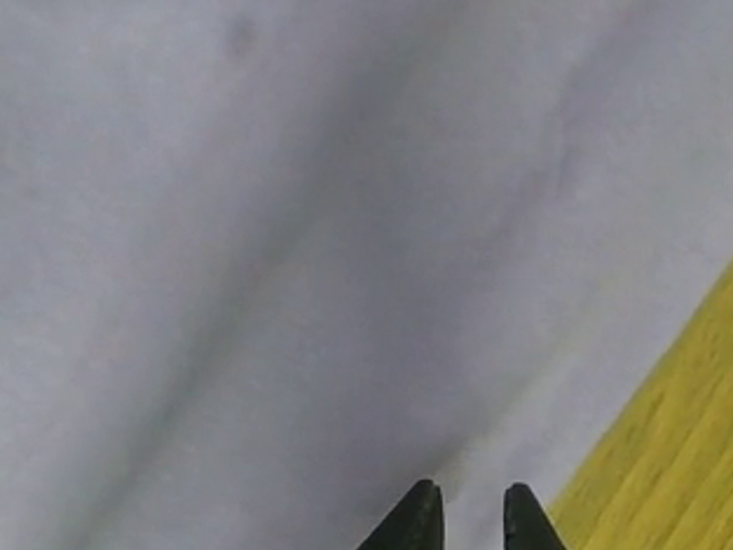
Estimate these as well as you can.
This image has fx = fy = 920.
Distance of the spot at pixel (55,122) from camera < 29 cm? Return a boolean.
True
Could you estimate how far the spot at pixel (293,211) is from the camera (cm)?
15.0
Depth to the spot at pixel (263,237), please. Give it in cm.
15.1
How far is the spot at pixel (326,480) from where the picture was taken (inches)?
6.4
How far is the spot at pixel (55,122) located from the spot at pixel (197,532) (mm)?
71
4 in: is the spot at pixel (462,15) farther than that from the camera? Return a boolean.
True
